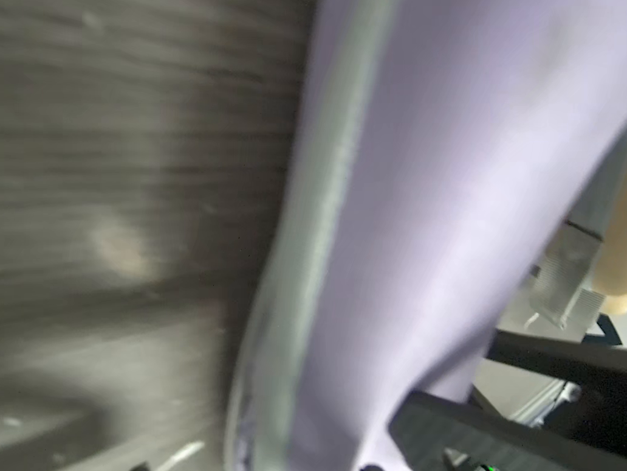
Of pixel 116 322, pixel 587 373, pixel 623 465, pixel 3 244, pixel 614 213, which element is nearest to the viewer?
pixel 3 244

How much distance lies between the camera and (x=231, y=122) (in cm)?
7.6

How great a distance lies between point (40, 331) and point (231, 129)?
49mm

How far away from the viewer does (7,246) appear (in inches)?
2.25

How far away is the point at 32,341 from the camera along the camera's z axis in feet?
0.217

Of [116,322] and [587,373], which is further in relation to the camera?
[587,373]

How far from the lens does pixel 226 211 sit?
8.4cm

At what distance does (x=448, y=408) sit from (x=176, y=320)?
75 mm

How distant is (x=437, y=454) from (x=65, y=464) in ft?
0.314

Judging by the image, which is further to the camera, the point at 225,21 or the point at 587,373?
the point at 587,373

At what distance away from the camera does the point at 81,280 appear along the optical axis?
6.8cm

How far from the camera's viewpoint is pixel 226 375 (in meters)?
0.109

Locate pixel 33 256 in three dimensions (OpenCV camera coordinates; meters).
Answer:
(-0.046, 0.003, 0.061)

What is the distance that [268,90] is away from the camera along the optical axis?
0.255 feet

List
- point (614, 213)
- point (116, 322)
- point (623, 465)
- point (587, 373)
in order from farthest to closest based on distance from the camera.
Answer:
point (614, 213) → point (587, 373) → point (623, 465) → point (116, 322)

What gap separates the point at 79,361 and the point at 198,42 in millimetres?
61

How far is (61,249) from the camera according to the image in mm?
64

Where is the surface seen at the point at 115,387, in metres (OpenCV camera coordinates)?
(-0.044, 0.032, 0.084)

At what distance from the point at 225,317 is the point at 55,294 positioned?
42 mm

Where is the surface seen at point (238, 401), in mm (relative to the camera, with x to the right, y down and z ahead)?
(-22, 44, 113)

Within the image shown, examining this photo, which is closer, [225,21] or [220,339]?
[225,21]

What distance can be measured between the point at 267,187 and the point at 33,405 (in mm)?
63

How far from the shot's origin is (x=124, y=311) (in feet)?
0.254
